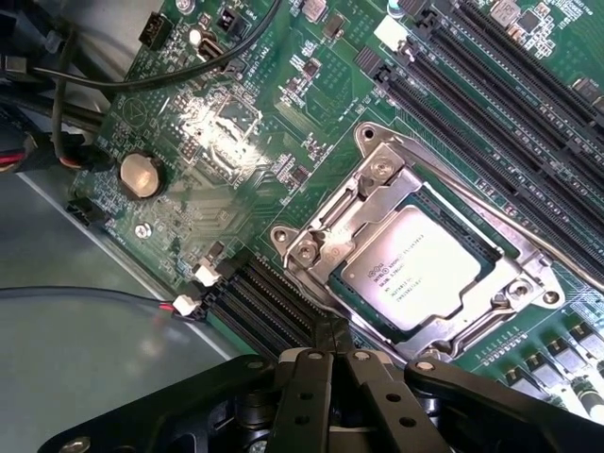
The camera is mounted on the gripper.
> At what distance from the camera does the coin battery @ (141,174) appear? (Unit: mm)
I'd say 168 mm.
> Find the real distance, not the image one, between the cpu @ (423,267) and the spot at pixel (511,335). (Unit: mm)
48 mm
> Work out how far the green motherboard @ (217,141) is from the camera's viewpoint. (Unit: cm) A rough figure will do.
Estimated at 16 cm.
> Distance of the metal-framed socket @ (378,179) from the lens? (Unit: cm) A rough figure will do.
Approximately 14 cm.
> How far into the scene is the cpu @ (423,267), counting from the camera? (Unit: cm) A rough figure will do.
Roughly 15 cm from the viewpoint.
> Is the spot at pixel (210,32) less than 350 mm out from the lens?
yes
